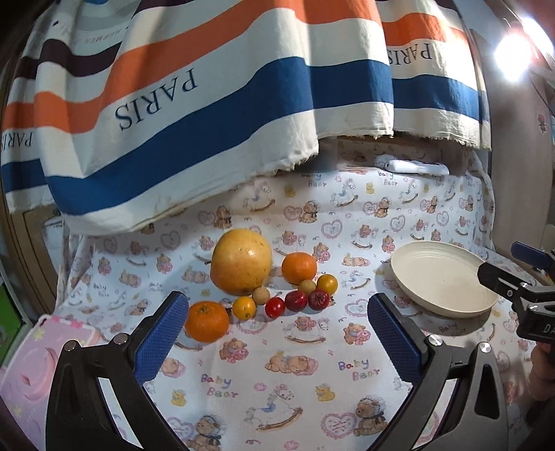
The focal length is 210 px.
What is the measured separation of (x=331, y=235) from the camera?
343mm

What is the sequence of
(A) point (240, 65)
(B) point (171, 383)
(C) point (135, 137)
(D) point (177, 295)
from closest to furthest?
(D) point (177, 295) → (B) point (171, 383) → (A) point (240, 65) → (C) point (135, 137)

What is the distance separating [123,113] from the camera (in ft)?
0.634

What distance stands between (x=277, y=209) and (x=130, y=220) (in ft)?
0.695

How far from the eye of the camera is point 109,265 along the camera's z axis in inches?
11.82

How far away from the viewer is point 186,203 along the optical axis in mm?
244

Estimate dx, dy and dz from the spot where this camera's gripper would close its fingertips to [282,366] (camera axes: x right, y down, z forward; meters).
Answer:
(0.006, 0.094, 0.044)

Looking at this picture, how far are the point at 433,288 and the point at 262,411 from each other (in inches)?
10.52

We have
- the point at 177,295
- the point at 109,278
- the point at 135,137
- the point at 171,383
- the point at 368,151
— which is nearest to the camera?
the point at 177,295

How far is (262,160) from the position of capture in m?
0.209

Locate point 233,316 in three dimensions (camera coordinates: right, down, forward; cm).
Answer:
(-5.3, 10.5, 24.6)

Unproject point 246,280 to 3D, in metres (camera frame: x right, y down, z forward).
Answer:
(-0.035, 0.058, 0.246)

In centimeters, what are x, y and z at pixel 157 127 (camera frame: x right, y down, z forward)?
(-15.3, -13.5, 21.9)

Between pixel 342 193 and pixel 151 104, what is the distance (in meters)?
0.309

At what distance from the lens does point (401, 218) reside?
1.130 ft

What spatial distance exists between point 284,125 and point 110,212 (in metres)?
0.244

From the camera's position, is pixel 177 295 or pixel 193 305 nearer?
pixel 177 295

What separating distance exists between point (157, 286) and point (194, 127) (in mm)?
251

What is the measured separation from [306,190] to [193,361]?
26.8 cm

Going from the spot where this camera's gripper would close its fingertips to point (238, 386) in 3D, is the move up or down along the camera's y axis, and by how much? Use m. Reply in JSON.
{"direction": "down", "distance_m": 0.106}

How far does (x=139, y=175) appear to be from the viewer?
23.1 centimetres

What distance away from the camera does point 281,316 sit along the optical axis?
24.2 centimetres

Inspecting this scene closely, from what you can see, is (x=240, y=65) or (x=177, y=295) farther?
(x=240, y=65)

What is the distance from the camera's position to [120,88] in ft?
0.567

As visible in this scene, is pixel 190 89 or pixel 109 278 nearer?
pixel 190 89

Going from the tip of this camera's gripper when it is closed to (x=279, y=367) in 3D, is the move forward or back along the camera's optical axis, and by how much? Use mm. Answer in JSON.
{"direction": "forward", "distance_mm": 44}

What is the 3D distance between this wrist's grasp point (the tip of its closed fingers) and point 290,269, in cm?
15.6
